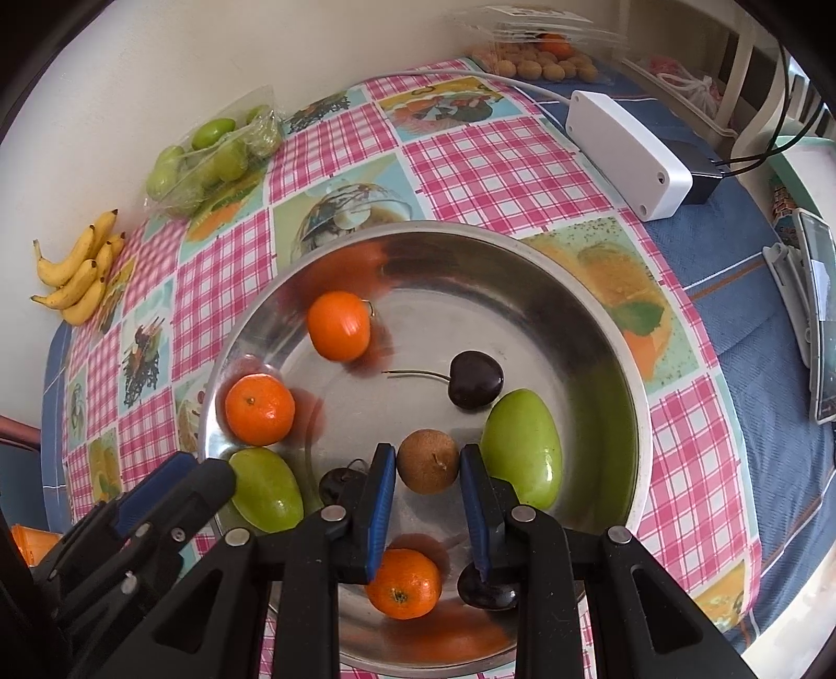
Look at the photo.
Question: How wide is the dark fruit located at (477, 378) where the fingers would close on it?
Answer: 2.5 cm

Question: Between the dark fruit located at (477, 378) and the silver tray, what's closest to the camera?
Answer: the dark fruit

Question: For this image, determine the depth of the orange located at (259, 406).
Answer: 15.1 cm

